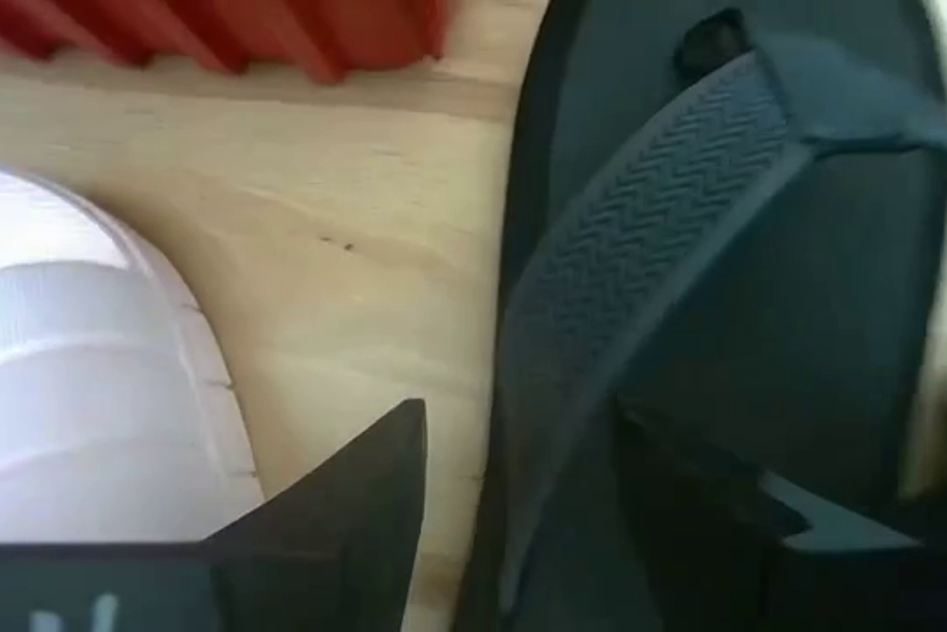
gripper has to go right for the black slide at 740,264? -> yes
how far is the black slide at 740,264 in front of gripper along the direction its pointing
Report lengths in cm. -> roughly 5 centimetres
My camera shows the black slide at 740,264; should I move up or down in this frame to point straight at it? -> up
